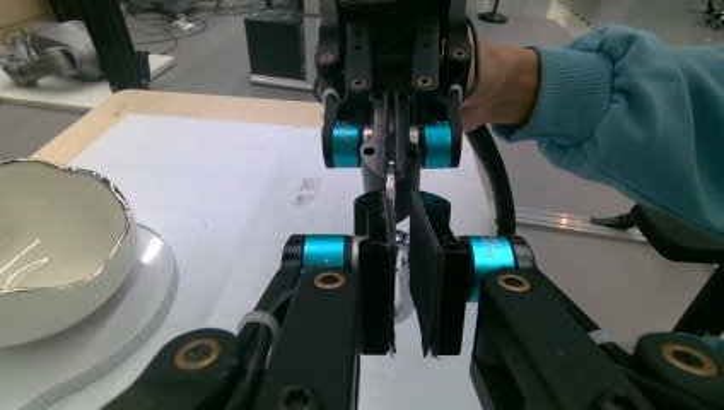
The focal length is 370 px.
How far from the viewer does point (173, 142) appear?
0.488 m

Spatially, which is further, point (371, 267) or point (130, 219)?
point (130, 219)

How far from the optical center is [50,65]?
1674 mm

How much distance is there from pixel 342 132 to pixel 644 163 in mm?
234

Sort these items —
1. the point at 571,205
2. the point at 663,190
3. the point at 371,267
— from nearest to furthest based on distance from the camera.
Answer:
the point at 371,267, the point at 663,190, the point at 571,205

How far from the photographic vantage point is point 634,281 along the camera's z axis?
1.242m

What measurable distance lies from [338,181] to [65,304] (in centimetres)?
28.3

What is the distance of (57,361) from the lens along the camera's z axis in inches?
10.04

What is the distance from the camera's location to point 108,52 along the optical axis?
1.186 m

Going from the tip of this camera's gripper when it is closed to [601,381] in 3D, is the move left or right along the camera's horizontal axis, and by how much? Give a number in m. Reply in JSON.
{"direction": "right", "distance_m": 0.023}

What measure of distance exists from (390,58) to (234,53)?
2384 millimetres

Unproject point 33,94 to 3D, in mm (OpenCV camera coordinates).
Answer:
(-1465, -491, 1638)

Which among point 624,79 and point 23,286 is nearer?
point 624,79

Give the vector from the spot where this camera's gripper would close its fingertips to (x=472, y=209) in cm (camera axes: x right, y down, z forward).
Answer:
(11.8, -0.3, 31.7)

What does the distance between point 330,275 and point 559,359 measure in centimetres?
4.1

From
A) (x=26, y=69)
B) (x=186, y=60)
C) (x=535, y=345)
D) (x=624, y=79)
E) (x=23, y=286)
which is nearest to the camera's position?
(x=535, y=345)

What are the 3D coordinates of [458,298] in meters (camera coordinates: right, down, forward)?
(0.022, 0.021, 0.083)

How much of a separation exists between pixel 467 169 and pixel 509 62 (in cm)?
25.9

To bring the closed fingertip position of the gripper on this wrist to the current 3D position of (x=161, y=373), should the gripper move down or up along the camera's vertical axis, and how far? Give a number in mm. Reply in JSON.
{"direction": "down", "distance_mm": 17}

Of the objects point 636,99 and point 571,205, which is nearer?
point 636,99

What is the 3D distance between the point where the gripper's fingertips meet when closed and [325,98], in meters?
0.082

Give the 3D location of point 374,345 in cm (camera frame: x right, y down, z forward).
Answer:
(0.3, 3.2, 8.5)

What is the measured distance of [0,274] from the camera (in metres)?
0.278

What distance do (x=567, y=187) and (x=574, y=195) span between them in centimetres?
5.3

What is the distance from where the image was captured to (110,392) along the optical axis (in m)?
0.256

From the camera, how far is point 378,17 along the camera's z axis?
0.165m

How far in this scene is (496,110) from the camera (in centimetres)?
25.3
